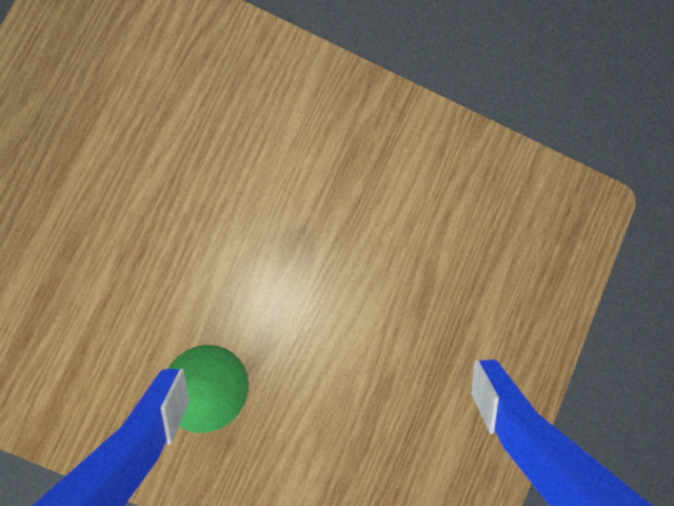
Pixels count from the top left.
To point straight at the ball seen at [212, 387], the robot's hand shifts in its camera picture down.
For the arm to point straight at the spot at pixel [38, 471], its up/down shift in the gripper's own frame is 0.12 meters down.
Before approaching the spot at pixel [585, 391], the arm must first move 0.15 meters right and 0.10 meters down.
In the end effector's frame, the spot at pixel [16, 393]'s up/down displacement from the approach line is 0.08 meters down.
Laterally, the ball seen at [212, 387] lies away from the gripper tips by 0.05 meters left.
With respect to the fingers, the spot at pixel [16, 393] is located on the left.
